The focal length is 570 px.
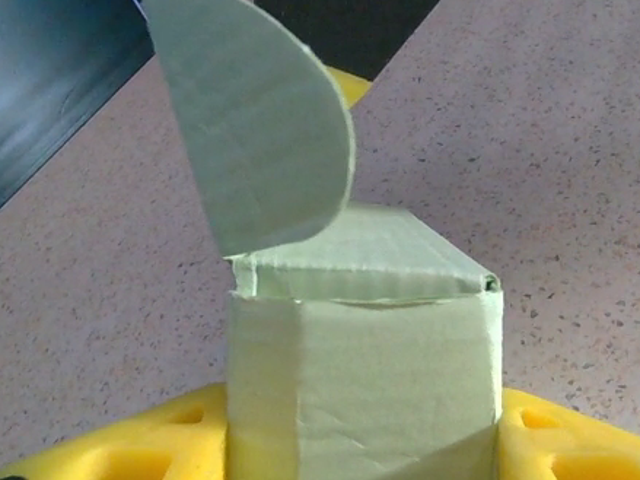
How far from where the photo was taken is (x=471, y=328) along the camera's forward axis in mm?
78

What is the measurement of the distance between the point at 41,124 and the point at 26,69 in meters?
0.051

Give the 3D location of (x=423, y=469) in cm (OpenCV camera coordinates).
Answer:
(1.4, 3.1, 7.7)

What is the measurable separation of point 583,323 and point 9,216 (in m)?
0.471

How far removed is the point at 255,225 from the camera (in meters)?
0.075

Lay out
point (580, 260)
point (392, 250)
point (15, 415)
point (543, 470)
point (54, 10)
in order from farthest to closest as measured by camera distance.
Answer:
1. point (54, 10)
2. point (15, 415)
3. point (580, 260)
4. point (392, 250)
5. point (543, 470)

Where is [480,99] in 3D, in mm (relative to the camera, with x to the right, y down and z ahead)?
(104, -91, 358)

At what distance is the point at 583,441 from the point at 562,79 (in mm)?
318

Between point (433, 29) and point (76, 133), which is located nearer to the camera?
point (433, 29)

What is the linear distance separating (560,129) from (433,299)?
0.274m

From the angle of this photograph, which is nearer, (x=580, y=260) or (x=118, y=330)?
(x=580, y=260)

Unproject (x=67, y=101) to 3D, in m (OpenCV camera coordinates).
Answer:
(-0.246, -0.136, 0.563)

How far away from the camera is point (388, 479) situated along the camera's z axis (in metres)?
0.077

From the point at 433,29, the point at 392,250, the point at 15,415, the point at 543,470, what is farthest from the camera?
the point at 433,29

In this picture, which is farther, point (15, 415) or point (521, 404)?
point (15, 415)

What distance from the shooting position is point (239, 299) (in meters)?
0.079

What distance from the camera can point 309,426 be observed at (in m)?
0.076

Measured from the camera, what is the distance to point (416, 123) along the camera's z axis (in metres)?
0.368

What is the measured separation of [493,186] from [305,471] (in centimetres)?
25.7

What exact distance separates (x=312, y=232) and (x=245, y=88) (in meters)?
0.020

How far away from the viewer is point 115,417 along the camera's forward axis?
307mm

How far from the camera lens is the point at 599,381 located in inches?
8.59

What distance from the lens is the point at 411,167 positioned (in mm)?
342
